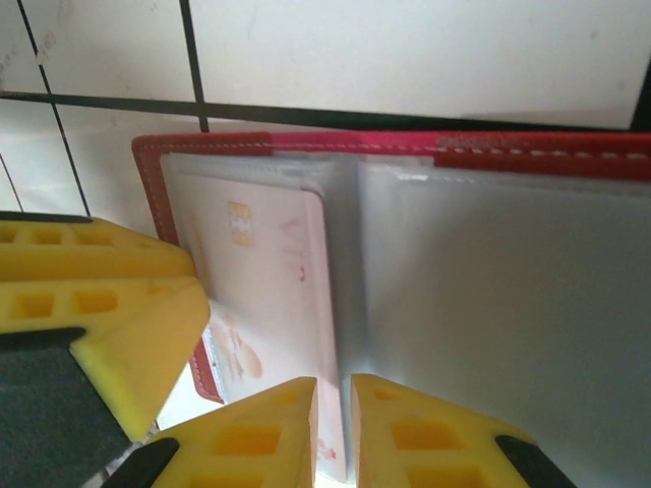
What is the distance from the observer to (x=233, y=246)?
106 millimetres

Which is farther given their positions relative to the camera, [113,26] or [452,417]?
[113,26]

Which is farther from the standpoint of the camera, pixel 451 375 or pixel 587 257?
pixel 451 375

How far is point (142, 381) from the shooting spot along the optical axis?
9.7cm

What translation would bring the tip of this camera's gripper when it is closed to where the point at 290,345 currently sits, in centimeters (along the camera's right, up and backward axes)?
(-1.1, 0.9, -1.1)

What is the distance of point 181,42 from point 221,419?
0.309 ft

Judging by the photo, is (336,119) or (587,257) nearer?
(587,257)

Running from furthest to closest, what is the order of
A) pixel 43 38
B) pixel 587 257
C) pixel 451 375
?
1. pixel 43 38
2. pixel 451 375
3. pixel 587 257

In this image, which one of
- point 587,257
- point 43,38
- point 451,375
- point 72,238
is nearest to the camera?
point 587,257

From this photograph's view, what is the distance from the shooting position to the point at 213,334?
0.443 ft

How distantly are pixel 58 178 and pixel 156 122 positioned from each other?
10.3 cm

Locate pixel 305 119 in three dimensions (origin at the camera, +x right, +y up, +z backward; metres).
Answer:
(-0.004, 0.029, -0.091)

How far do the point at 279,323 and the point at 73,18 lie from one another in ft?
0.41

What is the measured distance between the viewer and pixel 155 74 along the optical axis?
0.387 ft

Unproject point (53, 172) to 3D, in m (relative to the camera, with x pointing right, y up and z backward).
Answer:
(-0.134, 0.037, -0.196)

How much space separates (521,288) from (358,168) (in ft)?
0.12

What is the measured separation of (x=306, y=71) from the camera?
0.09 meters

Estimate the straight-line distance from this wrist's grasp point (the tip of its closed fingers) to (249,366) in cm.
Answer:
3.9

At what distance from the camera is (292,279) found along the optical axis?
94 mm

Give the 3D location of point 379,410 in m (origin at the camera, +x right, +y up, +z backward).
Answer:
(0.010, -0.029, -0.072)

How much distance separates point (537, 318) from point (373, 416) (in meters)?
0.03

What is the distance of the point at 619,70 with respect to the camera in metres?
0.06

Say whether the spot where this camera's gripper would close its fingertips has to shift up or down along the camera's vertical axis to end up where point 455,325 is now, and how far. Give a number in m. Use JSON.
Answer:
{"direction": "up", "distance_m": 0.019}

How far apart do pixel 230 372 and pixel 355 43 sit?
0.346ft

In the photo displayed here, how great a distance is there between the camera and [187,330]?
11.1cm

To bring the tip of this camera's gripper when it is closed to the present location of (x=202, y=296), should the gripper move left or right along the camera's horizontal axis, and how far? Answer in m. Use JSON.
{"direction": "left", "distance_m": 0.037}

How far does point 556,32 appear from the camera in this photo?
58mm
